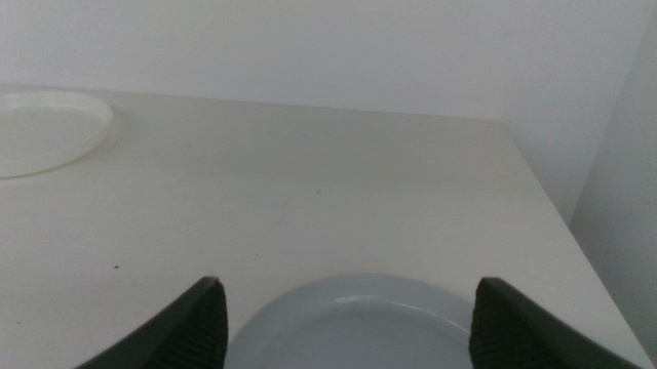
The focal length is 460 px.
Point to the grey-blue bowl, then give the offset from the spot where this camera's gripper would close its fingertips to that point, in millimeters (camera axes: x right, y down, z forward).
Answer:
(358,328), offset (17, 59, 181)

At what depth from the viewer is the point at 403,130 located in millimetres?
595

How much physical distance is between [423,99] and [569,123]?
0.20 meters

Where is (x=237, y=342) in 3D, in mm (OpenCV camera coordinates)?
(-48, 89, 266)

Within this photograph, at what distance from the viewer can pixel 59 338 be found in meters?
0.29

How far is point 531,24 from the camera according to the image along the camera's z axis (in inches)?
22.48

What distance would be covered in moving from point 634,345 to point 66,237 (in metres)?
0.42

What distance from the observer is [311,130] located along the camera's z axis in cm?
58.1

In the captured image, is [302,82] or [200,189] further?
[302,82]

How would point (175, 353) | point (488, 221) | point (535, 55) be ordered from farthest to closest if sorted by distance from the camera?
point (535, 55) > point (488, 221) > point (175, 353)

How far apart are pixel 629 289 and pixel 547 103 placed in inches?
9.91

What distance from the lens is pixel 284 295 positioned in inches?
11.79

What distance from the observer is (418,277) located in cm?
35.3

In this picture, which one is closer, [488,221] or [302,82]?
[488,221]

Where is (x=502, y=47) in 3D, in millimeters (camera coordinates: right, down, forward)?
(228, -176, 587)

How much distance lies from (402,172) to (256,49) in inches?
10.48

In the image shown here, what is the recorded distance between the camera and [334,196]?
1.475ft

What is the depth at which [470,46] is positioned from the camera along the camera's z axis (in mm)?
589
